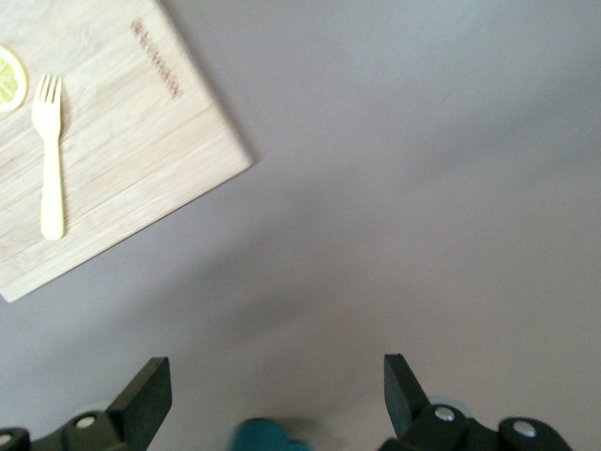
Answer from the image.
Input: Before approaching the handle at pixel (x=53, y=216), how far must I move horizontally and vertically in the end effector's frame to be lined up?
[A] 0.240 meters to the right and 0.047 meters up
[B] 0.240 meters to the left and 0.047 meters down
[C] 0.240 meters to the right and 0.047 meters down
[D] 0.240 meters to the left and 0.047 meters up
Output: [D] 0.240 meters to the left and 0.047 meters up
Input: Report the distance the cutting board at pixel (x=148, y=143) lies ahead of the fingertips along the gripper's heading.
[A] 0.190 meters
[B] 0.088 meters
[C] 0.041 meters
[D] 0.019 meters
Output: [A] 0.190 meters
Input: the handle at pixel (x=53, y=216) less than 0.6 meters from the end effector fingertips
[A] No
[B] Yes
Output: [B] Yes
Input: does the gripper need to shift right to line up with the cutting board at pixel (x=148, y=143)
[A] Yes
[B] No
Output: [B] No
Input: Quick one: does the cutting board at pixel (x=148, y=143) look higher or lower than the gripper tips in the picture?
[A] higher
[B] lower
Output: [A] higher
